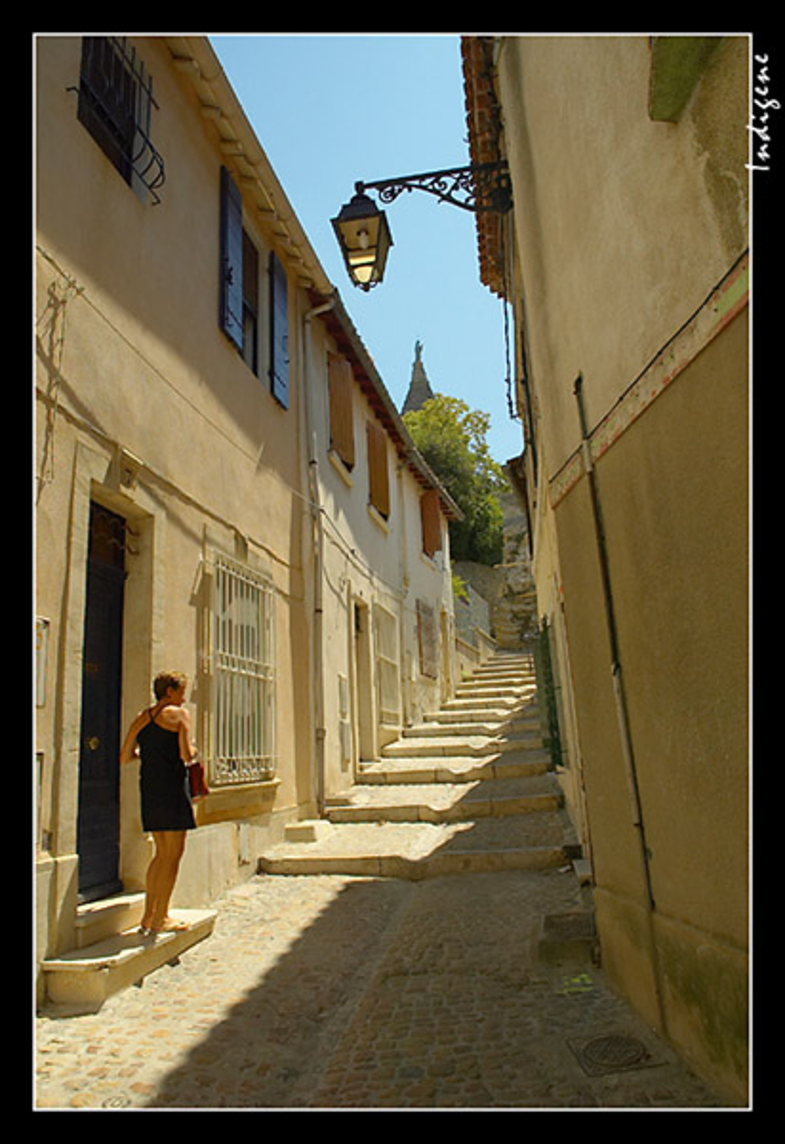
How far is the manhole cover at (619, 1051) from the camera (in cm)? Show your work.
Endpoints: (582, 1050), (648, 1055)
True span ≈ 26.1 cm
Span in pixels = √((648 - 582)² + (1055 - 1050)²) = 66 px
Focal length ≈ 770 px
Depth = focal length · true span / span in pixels = 770 · 26.1 / 66 = 304.5 cm
